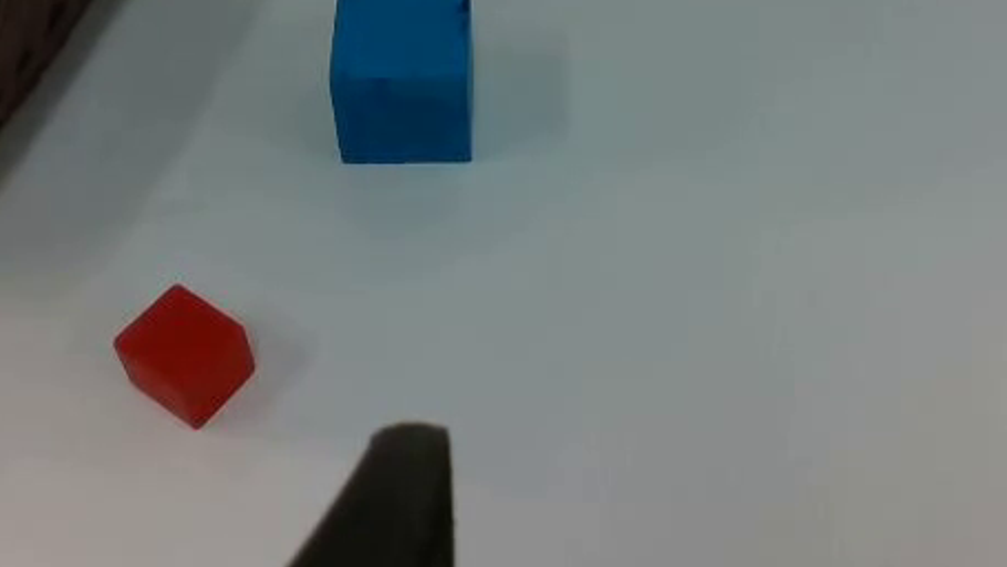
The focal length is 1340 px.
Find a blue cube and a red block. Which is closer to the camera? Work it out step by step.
Blue cube: at (401, 71), depth ≈ 46.9 cm
Red block: at (182, 355), depth ≈ 42.5 cm
Comparison: 42.5 < 46.9
Answer: red block
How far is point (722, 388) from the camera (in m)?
0.445
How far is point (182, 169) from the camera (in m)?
0.508
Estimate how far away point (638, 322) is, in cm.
46.2
